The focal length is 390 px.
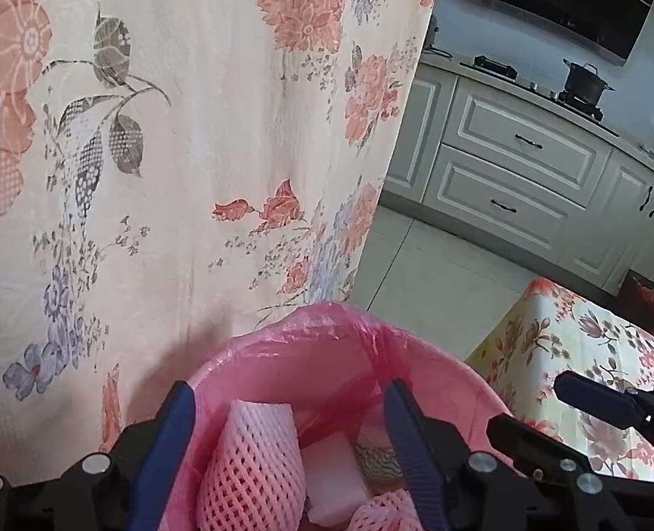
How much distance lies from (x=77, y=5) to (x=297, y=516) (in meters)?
0.331

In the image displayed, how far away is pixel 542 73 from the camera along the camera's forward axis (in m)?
1.619

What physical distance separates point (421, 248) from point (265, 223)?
1.460 metres

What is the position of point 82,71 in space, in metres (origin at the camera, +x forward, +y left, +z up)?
(0.107, 0.086, 0.073)

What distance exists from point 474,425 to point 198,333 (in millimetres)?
219

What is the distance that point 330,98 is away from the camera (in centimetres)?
27.5

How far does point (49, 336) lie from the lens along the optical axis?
0.332ft

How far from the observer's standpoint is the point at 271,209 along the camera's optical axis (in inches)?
11.63

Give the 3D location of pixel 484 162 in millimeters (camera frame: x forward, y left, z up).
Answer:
(1567, -695, 458)

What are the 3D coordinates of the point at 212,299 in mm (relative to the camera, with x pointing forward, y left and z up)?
(276, 84, -25)

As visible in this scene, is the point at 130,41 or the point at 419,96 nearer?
the point at 130,41

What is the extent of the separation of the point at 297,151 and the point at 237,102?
0.078 meters

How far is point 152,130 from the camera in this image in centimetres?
16.0

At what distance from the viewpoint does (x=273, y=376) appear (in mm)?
278

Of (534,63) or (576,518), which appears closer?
(576,518)

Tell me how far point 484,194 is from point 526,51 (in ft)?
2.863

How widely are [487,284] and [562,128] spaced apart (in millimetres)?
760

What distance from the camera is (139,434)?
0.279 feet

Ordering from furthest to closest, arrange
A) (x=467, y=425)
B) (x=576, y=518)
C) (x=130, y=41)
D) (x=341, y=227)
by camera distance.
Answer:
(x=341, y=227)
(x=467, y=425)
(x=130, y=41)
(x=576, y=518)

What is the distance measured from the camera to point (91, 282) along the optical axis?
14.9cm

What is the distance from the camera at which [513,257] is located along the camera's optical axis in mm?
1720

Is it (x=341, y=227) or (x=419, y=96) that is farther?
(x=419, y=96)

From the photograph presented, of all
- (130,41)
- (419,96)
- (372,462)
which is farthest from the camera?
(419,96)
